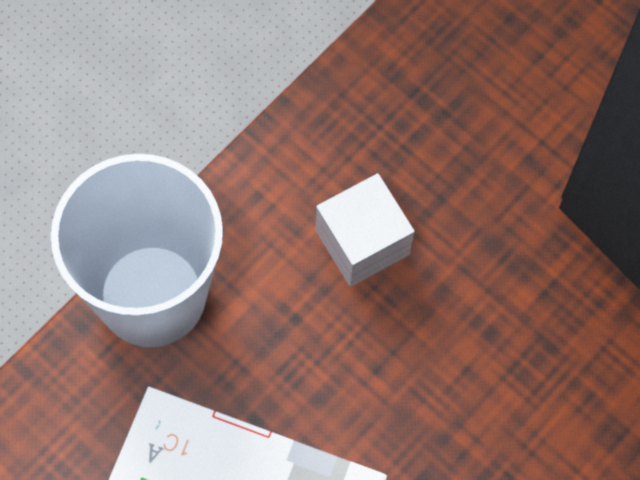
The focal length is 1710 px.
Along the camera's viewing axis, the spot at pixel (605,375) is 896mm out.
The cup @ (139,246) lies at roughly 907mm from the camera.
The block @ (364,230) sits 881mm from the camera.
